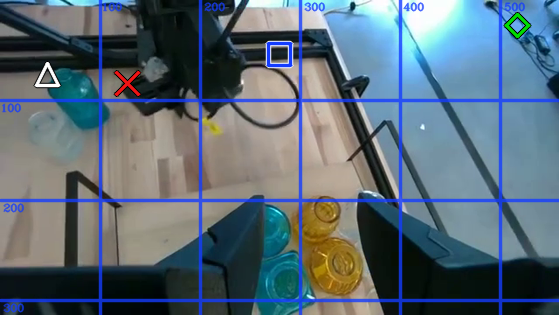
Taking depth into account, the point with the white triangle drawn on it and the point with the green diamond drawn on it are 3389 mm apart.
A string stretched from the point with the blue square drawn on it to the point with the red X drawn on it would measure 387 mm.
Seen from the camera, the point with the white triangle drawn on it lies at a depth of 543 mm.
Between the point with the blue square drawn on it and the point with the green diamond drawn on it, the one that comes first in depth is the point with the blue square drawn on it.
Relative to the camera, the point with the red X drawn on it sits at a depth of 372 mm.
